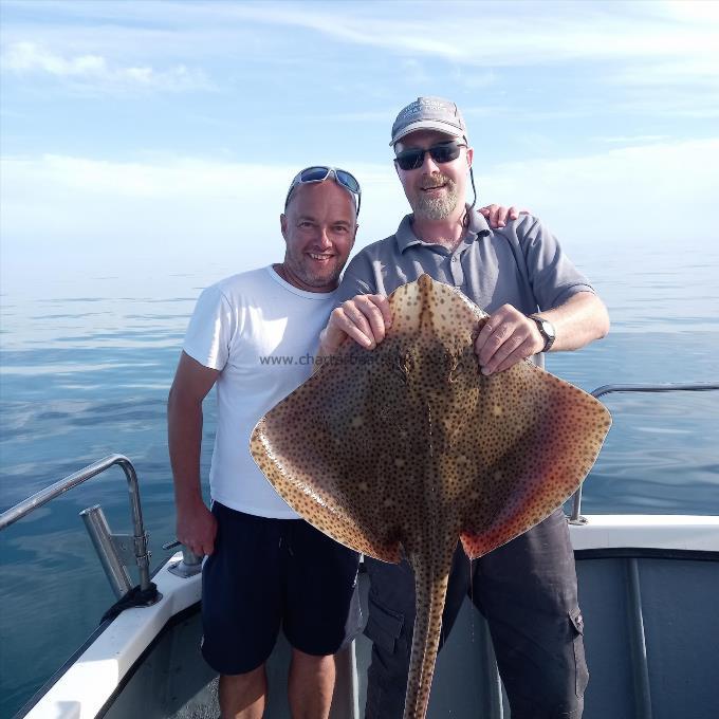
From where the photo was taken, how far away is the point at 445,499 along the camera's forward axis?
2082mm

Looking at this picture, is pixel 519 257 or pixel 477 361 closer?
pixel 477 361

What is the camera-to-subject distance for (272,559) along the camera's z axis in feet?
9.35

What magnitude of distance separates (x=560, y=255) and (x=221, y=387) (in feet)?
5.58

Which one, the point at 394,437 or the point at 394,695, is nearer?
the point at 394,437

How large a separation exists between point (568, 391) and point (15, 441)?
11.6 metres

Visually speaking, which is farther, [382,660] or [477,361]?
[382,660]

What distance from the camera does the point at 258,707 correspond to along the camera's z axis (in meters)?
3.04

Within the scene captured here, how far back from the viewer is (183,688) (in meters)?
3.31

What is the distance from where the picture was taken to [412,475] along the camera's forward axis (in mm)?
2072

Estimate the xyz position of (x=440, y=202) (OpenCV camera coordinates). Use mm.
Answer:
(381, -739, 2904)

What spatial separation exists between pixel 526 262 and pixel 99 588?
6.22 metres

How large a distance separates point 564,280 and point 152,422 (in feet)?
35.0

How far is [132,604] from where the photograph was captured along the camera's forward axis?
122 inches

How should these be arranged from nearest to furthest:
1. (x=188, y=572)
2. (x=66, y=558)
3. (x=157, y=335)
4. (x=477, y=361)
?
(x=477, y=361) → (x=188, y=572) → (x=66, y=558) → (x=157, y=335)

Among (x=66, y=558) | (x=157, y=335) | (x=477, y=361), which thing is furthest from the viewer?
(x=157, y=335)

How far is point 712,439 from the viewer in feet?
34.5

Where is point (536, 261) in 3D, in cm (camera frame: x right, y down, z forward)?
(81, -45, 283)

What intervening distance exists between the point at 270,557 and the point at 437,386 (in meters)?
1.34

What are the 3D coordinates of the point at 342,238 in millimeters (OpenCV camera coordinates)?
(-84, -586, 2984)

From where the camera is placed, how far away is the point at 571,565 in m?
2.67

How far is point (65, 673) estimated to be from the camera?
8.59 ft

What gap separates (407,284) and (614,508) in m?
7.44
